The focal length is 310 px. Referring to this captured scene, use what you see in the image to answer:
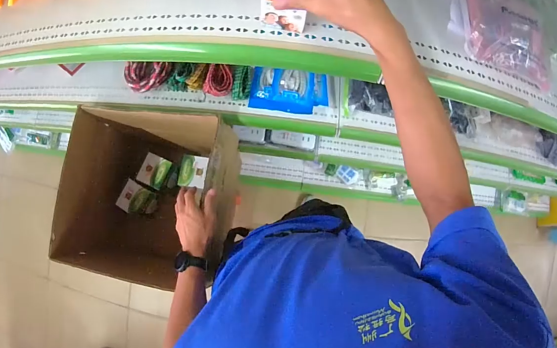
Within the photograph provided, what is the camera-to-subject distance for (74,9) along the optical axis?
0.412 m

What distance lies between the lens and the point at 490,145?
811mm

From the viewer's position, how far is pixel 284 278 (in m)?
0.350

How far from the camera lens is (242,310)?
0.312m

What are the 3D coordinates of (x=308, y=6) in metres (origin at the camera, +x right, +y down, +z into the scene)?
(0.041, -0.193, 0.315)

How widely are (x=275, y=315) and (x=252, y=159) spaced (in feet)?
3.995

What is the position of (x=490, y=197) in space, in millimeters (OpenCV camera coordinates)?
(1432, 157, 1662)

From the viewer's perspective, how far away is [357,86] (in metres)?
0.711

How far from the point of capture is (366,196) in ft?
5.416

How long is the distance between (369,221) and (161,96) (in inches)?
54.39

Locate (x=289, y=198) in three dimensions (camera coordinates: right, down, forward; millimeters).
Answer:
(61, 135, 1693)

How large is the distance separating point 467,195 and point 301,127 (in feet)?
1.547

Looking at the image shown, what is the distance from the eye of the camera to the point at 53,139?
61.40 inches

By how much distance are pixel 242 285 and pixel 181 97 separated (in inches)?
21.21

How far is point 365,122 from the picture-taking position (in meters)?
0.764

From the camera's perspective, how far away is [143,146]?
38.39 inches
